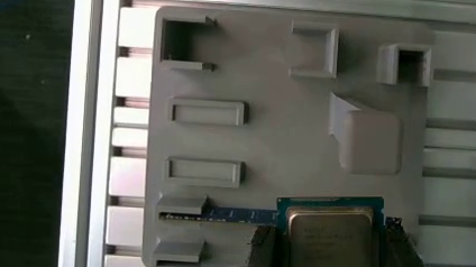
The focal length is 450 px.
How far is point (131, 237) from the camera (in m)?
0.352
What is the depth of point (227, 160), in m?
0.344
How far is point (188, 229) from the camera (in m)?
0.346
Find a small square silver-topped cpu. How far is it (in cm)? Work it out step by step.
Pixel: (332, 249)
Opposite edges: (290, 252), (374, 252)
Size in pixels = 374 - 290 = 84 px
True size: about 2.9 cm
Distance = focal length * true size / size in pixels = 450 * 2.9 / 84 = 15.5 cm
